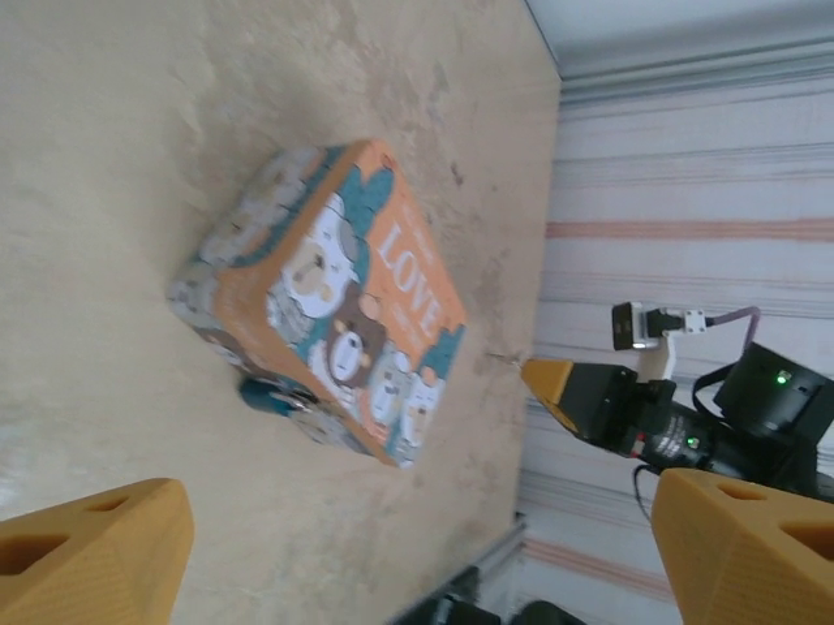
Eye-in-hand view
> In which direction and by how much should the end effector translate sideways to align with the cartoon box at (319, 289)? Roughly is fine.
It comes to 5 centimetres to the left.
> Along the direction of approach, how far does the cartoon box lie ahead of the tips? Roughly is fine.
I'd say 15 centimetres.
